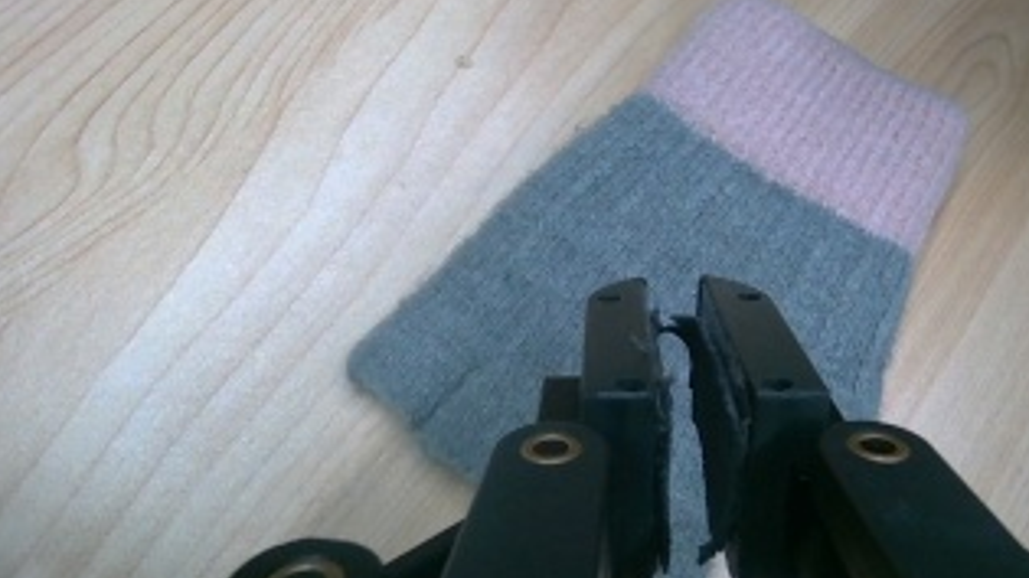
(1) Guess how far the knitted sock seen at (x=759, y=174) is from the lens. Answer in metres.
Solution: 0.195 metres
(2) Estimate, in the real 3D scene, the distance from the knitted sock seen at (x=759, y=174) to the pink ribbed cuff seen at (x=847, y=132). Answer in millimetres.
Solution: 34 millimetres
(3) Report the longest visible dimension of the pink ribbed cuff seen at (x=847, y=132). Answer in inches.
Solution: 3.4 inches
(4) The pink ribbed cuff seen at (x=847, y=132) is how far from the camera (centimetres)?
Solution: 20.7 centimetres
